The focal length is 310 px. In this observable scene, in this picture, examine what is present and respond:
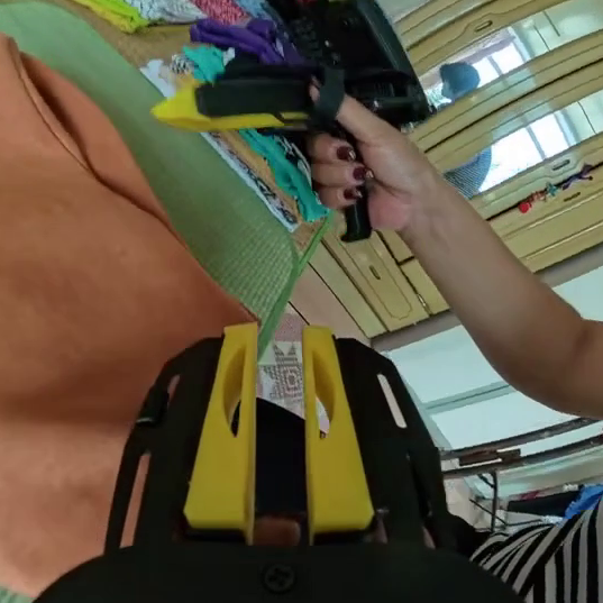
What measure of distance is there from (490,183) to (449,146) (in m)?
0.253

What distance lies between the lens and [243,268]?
434 millimetres

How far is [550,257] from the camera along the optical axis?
130.3 centimetres

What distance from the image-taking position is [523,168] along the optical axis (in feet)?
3.796

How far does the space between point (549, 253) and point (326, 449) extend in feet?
5.782

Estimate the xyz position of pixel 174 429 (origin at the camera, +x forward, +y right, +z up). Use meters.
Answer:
(0.075, -0.034, -0.034)

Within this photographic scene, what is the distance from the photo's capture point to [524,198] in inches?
47.52

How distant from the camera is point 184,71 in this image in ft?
1.520

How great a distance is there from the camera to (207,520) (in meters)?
0.055

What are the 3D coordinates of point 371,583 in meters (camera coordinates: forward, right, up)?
(0.040, 0.013, -0.048)

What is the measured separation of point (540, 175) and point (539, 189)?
6.5 cm

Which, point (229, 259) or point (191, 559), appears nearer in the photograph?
point (191, 559)

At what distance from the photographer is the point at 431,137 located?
3.975 feet

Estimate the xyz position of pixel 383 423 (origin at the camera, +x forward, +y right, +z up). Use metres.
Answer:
(0.081, 0.023, -0.033)

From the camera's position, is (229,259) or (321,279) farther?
(321,279)

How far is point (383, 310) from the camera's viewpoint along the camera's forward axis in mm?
1711

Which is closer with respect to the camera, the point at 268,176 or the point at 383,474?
the point at 383,474

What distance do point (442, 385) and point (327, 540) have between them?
2.168 metres

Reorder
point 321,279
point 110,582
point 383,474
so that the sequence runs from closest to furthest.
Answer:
point 110,582 → point 383,474 → point 321,279

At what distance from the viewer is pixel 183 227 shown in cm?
37.8

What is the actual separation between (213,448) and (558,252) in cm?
180.5

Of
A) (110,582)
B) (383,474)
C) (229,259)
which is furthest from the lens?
(229,259)

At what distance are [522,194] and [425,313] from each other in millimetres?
794
